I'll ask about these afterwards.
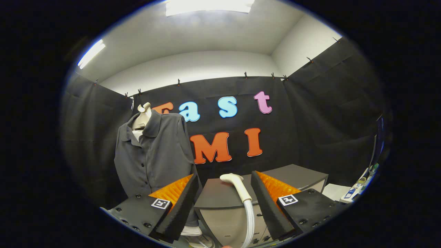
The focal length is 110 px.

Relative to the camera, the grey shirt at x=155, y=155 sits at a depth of 415 mm.
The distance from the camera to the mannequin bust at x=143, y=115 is 478 mm.
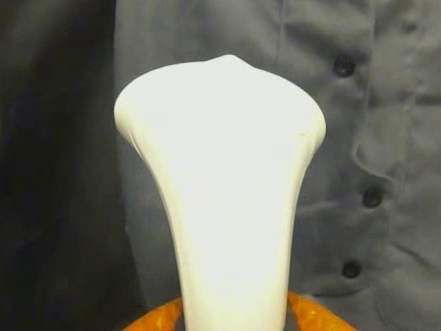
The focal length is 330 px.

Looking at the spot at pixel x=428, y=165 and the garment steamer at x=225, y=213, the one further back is the spot at pixel x=428, y=165.
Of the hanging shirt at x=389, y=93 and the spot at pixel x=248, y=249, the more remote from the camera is the hanging shirt at x=389, y=93.
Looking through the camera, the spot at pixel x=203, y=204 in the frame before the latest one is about 323 mm away.
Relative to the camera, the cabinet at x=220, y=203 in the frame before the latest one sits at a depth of 330 mm.
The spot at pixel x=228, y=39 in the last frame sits 198 mm from the camera.
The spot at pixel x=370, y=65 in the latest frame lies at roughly 178 mm from the camera.
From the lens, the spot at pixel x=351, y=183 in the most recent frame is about 207 mm away.
